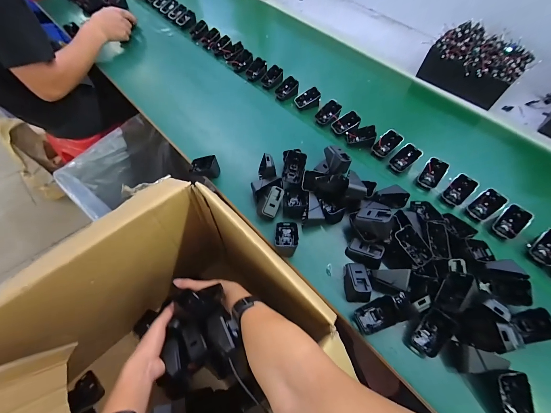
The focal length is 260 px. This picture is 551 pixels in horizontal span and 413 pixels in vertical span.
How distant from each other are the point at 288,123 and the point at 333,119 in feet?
0.42

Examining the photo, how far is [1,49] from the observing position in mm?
635

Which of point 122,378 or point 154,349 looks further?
point 154,349

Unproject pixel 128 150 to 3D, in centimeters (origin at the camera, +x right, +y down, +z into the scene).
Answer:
(-50.6, -19.3, 88.1)

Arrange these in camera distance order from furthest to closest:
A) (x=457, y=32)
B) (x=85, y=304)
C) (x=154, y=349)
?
(x=457, y=32) > (x=85, y=304) > (x=154, y=349)

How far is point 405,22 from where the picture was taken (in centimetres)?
97.7

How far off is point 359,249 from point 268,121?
1.516ft

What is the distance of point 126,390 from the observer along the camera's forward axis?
1.252 feet

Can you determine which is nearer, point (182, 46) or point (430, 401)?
point (430, 401)

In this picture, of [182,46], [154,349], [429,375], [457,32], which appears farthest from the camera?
[182,46]

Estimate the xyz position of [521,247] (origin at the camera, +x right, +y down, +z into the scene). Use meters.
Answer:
(0.486, 0.081, 0.507)

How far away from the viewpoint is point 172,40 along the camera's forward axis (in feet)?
3.01

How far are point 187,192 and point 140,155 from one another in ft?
1.79

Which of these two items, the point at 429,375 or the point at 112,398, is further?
the point at 429,375

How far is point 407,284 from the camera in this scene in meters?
0.45

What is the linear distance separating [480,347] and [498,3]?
0.90 metres

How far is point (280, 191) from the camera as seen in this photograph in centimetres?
53.4

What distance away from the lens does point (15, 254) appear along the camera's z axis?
119.8 cm

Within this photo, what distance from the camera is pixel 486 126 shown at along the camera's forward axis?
0.74 m

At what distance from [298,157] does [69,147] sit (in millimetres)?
1018

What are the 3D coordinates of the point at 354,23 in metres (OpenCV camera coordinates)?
(0.298, -0.695, 0.971)

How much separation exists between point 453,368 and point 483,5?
96.7 cm

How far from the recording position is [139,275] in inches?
22.78
